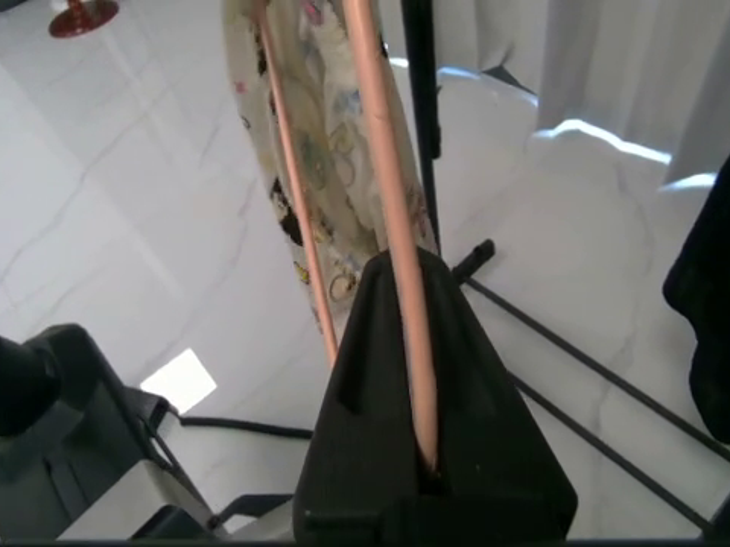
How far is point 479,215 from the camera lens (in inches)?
55.96

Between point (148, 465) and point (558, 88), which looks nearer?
point (148, 465)

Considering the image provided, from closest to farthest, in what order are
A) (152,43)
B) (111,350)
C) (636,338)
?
1. (636,338)
2. (111,350)
3. (152,43)

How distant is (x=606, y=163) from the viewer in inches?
57.08

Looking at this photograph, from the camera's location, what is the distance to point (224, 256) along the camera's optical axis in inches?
58.94

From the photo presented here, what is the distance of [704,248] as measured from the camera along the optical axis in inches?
26.33

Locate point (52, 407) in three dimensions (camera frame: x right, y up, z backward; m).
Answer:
(-0.307, -0.132, -0.475)

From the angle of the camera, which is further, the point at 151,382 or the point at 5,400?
the point at 151,382

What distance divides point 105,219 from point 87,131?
2.079 feet

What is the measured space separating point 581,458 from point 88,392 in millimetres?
914

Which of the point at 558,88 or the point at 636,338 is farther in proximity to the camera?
the point at 558,88

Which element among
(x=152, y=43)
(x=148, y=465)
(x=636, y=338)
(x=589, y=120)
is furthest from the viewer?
(x=152, y=43)

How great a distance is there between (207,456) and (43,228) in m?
1.157

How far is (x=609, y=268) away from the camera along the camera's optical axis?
1.243m

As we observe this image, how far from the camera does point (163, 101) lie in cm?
210.4

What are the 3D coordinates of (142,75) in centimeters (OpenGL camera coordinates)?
(-104.7, 93.2, -228.3)

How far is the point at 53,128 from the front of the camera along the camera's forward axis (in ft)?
7.058

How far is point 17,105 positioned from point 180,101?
0.950 metres

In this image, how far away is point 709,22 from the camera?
1127 mm

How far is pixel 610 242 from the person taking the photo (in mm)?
1289

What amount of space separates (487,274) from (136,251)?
1.099 m

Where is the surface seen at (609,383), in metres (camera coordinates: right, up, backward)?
(0.529, -0.239, -1.067)

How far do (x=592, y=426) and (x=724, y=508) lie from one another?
250 mm
